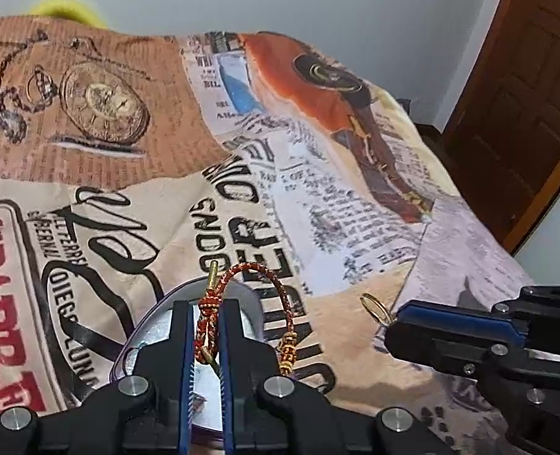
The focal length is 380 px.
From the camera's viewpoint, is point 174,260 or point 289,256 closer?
point 174,260

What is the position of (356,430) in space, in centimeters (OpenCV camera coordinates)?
(1.8, 4.3, 7.3)

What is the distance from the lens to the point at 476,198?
197.5 centimetres

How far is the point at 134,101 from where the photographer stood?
47.5 centimetres

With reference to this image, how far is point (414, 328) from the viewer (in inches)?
5.63

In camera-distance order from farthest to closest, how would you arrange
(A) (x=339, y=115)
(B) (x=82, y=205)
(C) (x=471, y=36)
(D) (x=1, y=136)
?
1. (C) (x=471, y=36)
2. (A) (x=339, y=115)
3. (D) (x=1, y=136)
4. (B) (x=82, y=205)

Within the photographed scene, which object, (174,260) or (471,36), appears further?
(471,36)

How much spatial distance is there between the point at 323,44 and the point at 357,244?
144.4cm

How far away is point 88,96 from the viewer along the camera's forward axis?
41.5cm

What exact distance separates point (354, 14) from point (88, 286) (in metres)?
1.638

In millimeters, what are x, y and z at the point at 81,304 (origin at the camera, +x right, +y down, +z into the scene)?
(-120, 49, 208)

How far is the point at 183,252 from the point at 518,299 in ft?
0.714

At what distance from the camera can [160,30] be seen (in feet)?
3.859

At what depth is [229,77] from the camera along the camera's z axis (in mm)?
650

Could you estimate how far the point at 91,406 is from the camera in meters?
0.066

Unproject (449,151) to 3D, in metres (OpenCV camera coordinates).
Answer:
(1.049, -0.441, 2.131)

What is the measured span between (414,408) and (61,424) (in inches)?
7.96

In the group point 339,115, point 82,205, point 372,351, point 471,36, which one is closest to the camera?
point 372,351

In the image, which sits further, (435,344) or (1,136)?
(1,136)

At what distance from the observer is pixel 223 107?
59.2cm

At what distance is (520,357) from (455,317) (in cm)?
3.6

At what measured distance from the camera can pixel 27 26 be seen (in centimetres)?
40.1

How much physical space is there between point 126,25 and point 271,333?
4.115ft
